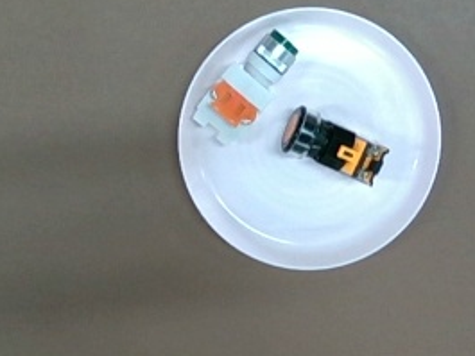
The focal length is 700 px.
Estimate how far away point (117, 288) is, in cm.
52.5
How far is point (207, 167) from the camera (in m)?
0.500
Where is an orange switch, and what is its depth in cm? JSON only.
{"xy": [334, 145], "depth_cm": 47.0}
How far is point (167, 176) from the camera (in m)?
0.508
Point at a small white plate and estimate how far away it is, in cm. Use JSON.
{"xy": [316, 226], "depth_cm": 51.5}
